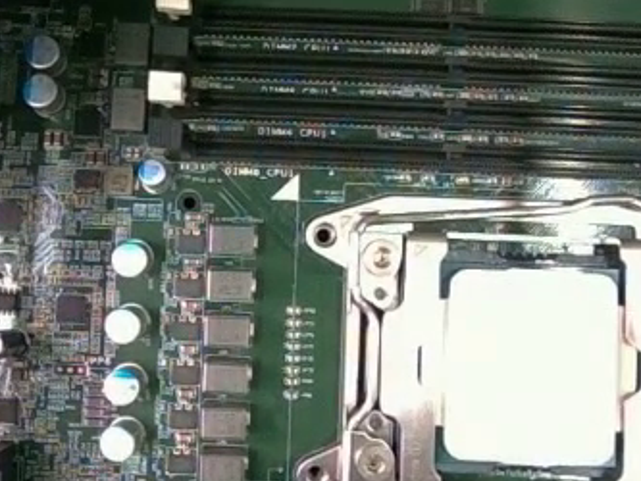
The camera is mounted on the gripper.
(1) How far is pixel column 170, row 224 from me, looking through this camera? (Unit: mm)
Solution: 177 mm
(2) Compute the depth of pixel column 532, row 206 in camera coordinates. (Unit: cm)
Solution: 18.0 cm
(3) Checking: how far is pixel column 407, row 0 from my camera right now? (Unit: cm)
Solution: 18.2 cm
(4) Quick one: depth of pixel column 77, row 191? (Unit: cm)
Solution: 17.6 cm
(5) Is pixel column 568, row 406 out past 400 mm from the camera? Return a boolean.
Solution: False
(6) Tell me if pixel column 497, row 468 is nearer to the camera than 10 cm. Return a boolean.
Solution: False
